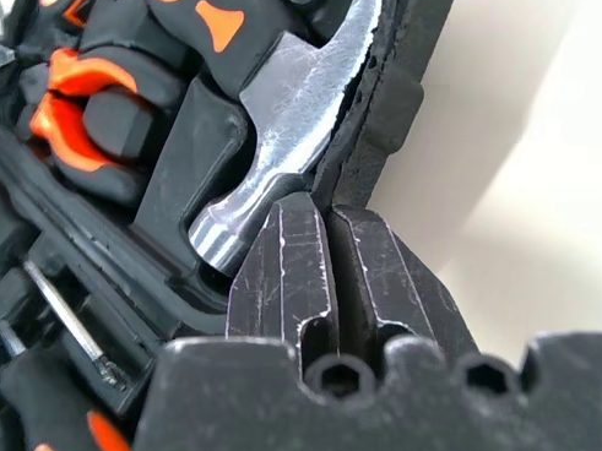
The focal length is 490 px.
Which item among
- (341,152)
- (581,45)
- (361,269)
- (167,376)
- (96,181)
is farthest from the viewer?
(96,181)

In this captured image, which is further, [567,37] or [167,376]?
[567,37]

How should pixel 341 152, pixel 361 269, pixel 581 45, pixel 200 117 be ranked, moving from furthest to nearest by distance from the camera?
1. pixel 200 117
2. pixel 581 45
3. pixel 341 152
4. pixel 361 269

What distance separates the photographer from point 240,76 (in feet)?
0.45

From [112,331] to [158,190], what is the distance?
4.9 cm

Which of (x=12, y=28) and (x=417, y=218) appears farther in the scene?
(x=12, y=28)

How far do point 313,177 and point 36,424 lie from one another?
12.1cm

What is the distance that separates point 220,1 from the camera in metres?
0.14

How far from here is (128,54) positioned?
6.92 inches

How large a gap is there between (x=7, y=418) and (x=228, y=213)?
0.11m

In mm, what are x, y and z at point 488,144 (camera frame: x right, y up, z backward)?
(52, 23, -135)

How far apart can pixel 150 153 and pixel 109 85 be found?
0.04 metres

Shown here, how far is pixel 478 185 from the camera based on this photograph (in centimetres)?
13.3

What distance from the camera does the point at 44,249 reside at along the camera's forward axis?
0.19 meters

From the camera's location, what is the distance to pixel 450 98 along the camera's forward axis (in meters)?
0.14

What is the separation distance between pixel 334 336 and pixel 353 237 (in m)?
0.02

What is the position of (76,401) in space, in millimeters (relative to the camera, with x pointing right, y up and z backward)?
(-72, -57, -158)

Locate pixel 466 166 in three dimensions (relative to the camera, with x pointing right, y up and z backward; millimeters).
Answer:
(46, 17, -136)

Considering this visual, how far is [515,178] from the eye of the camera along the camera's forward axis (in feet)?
0.42

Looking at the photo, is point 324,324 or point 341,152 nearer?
point 324,324

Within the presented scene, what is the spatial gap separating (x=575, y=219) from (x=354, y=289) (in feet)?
0.25

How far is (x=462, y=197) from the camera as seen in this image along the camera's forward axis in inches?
5.27

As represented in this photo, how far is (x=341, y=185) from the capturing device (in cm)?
10.5
